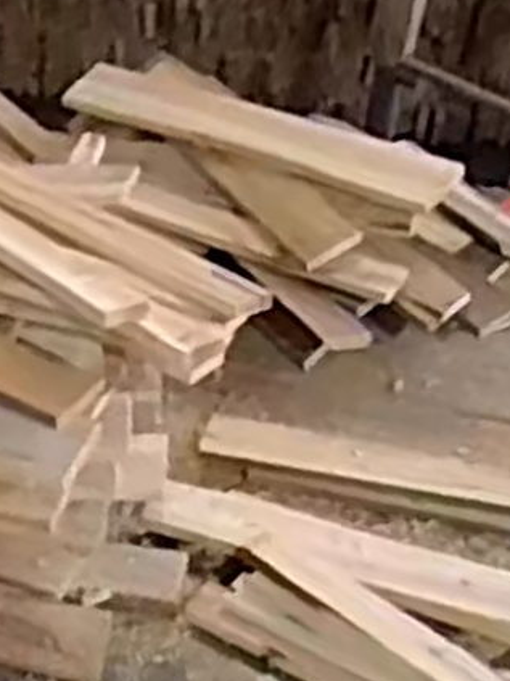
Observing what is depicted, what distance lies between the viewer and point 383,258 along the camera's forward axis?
52.74 inches

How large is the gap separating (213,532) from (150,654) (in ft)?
0.410

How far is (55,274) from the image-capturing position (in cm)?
100.0

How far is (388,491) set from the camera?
3.837ft

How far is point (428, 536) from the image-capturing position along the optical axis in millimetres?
1160

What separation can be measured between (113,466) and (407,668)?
297mm

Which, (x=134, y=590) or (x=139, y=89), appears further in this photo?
(x=139, y=89)

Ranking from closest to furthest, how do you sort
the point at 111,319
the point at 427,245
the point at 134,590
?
the point at 111,319 < the point at 134,590 < the point at 427,245

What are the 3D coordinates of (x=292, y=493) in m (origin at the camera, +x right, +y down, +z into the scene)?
(0.035, 0.145, 1.194)

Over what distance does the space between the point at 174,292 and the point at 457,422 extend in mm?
394

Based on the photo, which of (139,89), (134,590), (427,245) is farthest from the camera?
(139,89)

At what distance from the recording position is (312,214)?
4.505 feet

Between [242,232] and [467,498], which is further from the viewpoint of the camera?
[242,232]

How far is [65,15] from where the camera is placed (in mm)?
2782

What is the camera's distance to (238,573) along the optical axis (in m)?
1.055

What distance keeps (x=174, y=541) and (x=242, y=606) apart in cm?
11.3

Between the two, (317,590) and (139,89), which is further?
(139,89)

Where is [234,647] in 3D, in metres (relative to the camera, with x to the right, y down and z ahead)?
(-0.016, 0.253, 1.025)

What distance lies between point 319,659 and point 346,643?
2.7 centimetres

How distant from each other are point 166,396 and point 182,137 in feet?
1.139

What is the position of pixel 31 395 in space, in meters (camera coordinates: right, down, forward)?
(-0.178, 0.043, 0.996)

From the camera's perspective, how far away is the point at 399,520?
3.832 ft

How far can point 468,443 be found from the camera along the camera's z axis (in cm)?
126.7
